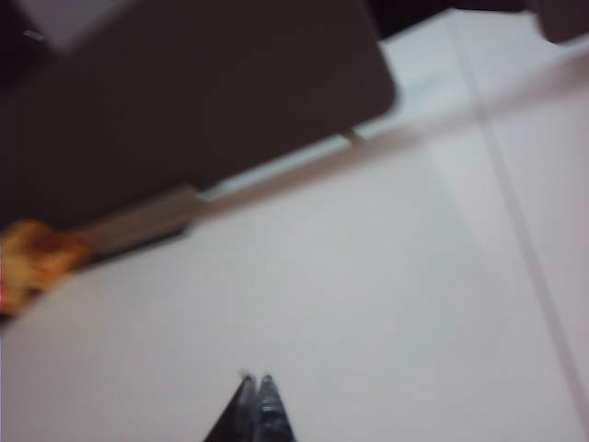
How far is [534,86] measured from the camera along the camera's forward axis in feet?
1.762

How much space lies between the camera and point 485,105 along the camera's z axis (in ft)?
1.826

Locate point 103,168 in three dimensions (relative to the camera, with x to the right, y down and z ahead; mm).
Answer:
(-395, -104, 846)

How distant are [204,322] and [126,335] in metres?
0.127

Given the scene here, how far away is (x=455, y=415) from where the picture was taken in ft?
0.802

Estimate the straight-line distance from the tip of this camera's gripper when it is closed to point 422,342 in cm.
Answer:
22.7

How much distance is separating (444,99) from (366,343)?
45.7 cm

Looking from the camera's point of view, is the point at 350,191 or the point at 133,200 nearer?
the point at 350,191

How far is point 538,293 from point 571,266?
0.103 feet

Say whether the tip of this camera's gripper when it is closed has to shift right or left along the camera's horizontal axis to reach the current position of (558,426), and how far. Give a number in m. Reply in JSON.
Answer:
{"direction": "right", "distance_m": 0.141}

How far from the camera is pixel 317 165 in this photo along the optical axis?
672 mm

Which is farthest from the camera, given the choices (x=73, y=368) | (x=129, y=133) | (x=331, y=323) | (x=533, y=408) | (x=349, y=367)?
(x=129, y=133)

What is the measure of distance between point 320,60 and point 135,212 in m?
0.484

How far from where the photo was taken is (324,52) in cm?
63.2

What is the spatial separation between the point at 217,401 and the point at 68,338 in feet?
1.134

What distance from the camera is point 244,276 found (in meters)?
0.490

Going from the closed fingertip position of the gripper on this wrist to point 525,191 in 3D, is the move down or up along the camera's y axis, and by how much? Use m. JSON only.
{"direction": "up", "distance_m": 0.062}

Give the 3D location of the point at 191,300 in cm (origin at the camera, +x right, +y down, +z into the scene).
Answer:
(-13.0, 9.7, 50.4)

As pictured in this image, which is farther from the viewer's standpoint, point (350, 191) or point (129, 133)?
point (129, 133)

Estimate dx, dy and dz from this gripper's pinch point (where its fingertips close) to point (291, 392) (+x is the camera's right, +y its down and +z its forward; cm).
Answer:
(0.3, 9.3, 22.0)

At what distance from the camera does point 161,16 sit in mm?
642

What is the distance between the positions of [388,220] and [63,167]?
28.51 inches

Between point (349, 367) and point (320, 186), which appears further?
point (320, 186)

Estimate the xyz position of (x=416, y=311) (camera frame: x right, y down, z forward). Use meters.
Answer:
(0.089, 0.070, 0.321)

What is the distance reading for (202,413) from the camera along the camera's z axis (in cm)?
34.3

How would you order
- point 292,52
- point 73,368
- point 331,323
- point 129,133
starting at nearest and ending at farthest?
point 331,323
point 73,368
point 292,52
point 129,133

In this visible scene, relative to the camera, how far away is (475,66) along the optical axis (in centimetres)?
69.5
